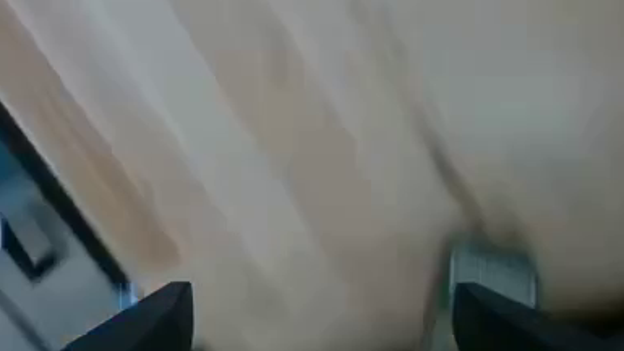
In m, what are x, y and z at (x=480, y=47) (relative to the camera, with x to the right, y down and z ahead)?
(0.070, -0.053, 0.227)

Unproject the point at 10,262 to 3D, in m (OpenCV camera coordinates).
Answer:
(-0.867, 0.251, 1.434)

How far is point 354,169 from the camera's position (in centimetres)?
26.3

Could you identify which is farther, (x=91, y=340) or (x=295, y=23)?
(x=295, y=23)

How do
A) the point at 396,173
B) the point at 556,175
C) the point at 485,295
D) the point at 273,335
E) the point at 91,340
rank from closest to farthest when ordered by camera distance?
the point at 91,340, the point at 485,295, the point at 556,175, the point at 396,173, the point at 273,335

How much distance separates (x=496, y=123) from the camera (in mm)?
236

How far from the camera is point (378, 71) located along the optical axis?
0.24 metres

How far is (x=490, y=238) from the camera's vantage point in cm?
25.6

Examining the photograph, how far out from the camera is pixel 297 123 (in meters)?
0.26

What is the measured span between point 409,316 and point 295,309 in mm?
67

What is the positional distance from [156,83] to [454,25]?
15.1cm

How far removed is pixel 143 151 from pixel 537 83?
0.20 metres

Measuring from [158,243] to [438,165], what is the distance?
0.18m

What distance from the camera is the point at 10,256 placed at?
1.42 meters

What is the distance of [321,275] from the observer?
29.4 centimetres

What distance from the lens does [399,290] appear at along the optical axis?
0.925 feet

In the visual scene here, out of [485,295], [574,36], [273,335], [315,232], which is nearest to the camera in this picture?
[485,295]

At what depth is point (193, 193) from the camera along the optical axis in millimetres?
298

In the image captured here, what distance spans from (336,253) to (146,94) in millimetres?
134

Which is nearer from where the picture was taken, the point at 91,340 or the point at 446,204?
the point at 91,340

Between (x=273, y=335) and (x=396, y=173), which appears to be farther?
(x=273, y=335)

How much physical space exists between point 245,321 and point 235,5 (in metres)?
0.19

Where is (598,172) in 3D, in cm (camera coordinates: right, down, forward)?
(12.2, -0.1, 23.1)
